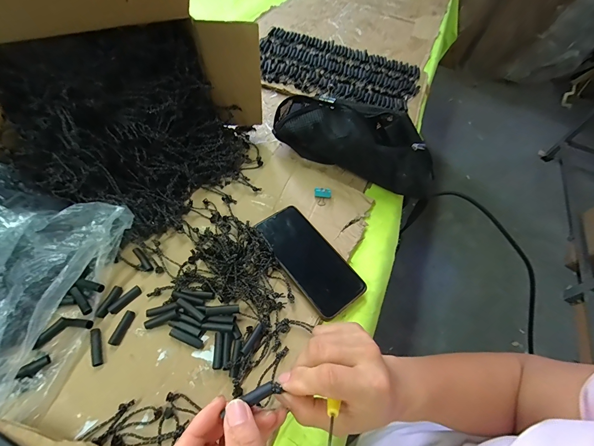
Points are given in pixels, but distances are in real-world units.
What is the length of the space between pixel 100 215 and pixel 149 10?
0.240m

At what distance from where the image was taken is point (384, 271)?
0.416m

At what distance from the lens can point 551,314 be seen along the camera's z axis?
52.67 inches

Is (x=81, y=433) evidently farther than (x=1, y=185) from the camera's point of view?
No

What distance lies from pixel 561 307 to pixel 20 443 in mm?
1832

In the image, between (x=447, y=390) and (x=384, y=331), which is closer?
(x=447, y=390)

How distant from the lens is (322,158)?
0.491 meters

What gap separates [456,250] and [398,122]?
118.4 centimetres

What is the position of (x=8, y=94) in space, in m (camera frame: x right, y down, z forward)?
(-0.339, -0.151, 0.335)

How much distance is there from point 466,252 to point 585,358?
0.608m

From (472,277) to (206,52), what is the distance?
1.421 m

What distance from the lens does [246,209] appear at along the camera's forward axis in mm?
425

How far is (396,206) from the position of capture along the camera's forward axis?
480 millimetres

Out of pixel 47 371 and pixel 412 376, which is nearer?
pixel 412 376

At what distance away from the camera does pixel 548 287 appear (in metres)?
1.387

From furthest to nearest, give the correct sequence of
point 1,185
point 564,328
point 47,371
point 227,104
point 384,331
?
point 564,328, point 384,331, point 227,104, point 1,185, point 47,371

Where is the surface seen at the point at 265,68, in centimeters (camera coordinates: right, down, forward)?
(-6.9, -34.4, 63.4)

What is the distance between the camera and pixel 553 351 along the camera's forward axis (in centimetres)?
127.8

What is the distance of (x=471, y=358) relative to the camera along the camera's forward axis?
11.91 inches

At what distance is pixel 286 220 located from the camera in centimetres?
41.2

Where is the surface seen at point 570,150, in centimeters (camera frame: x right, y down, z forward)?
(176.2, -46.7, 183.7)

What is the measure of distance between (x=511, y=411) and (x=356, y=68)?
2.257 ft

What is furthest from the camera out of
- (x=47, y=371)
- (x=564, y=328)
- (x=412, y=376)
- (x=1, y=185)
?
(x=564, y=328)
